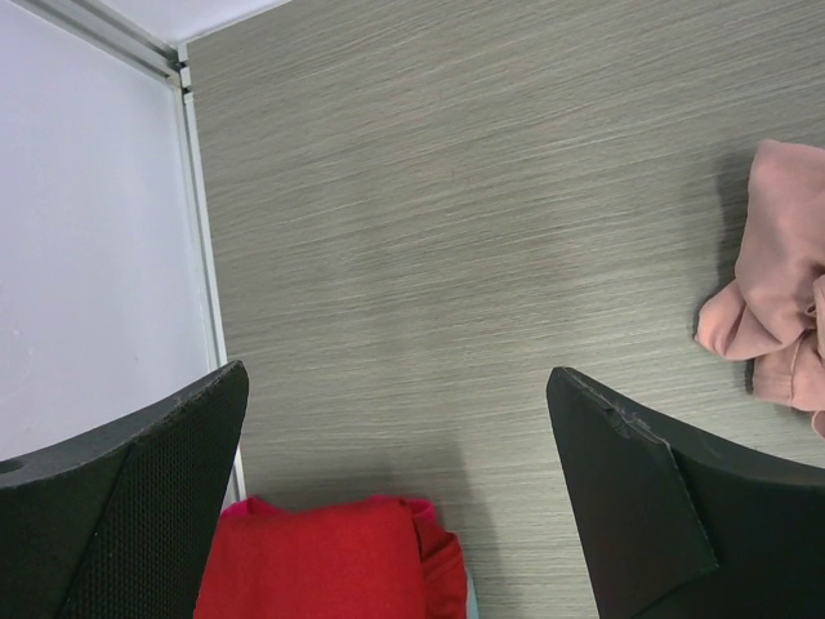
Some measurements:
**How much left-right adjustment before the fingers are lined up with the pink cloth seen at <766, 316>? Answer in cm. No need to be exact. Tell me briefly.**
That's 25 cm to the right.

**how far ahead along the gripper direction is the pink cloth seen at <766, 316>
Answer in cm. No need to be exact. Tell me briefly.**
About 14 cm along the axis.

